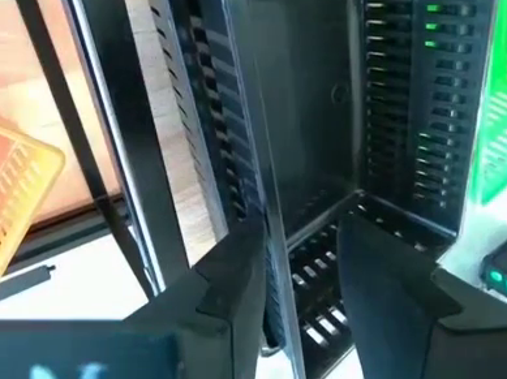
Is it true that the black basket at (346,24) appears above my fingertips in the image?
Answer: yes
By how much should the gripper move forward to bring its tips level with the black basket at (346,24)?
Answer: 10.3 cm
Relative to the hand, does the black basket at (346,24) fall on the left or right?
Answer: right
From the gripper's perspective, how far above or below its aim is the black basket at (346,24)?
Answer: 5.2 cm up
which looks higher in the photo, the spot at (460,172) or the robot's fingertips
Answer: the spot at (460,172)
